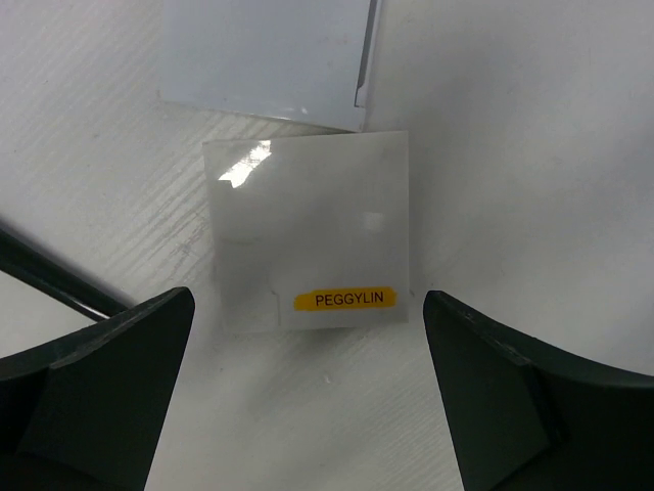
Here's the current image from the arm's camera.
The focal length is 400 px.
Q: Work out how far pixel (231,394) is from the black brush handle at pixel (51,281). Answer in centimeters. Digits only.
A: 8.8
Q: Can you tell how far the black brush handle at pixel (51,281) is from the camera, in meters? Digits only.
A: 0.157
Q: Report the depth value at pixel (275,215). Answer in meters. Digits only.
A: 0.153
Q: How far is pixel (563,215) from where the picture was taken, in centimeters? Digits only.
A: 16.5
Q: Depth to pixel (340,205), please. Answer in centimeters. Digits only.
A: 15.2
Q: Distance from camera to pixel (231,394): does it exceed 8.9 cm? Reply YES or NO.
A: YES
